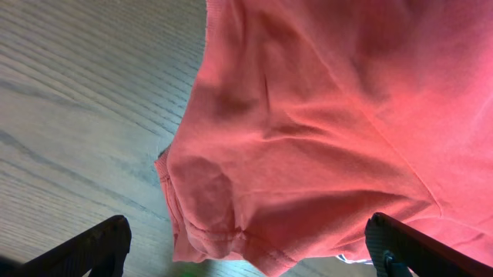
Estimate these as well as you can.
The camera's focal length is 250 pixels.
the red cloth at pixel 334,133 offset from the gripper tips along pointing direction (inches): 3.5
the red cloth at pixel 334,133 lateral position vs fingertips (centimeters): right: 6.1
